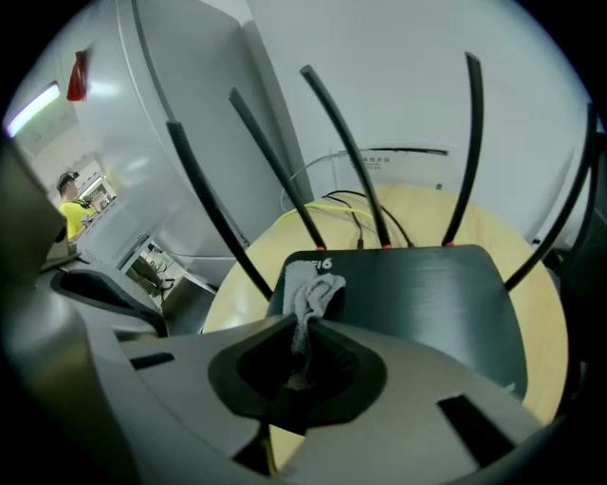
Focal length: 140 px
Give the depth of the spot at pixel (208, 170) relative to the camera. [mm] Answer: 251 mm
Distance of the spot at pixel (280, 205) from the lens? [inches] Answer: 22.3 in
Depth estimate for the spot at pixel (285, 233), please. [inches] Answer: 11.6 in
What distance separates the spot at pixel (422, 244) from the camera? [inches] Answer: 7.2 in
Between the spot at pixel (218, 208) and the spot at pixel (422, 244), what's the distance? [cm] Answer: 26.4 cm
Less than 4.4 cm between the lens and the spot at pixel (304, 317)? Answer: no
